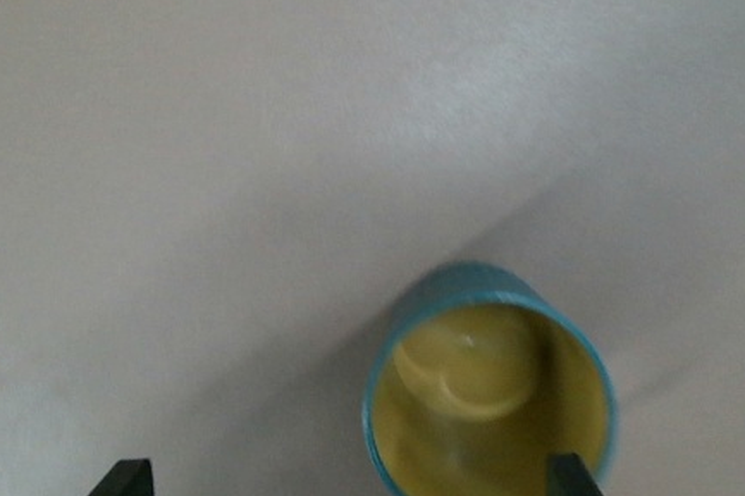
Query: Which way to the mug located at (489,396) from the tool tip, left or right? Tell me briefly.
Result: Right, I think.
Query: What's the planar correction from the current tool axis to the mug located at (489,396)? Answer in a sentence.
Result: It's 0.055 meters to the right and 0.038 meters down.
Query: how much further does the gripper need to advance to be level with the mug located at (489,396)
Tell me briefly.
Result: 0.142 meters.
